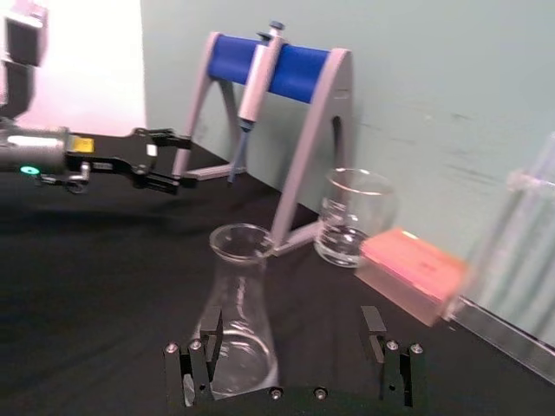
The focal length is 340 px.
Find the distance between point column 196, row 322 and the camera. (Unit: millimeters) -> Somewhere near 354 mm.
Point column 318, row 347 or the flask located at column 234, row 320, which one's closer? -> Pretty sure it's the flask located at column 234, row 320.
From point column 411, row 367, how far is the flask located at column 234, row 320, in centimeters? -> They're about 13.1 cm apart.
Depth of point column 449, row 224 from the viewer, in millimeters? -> I'd say 448 mm.
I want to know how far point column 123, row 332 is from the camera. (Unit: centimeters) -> Its depth is about 33.2 cm.
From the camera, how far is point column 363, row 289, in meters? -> Somewhere near 0.438 m.
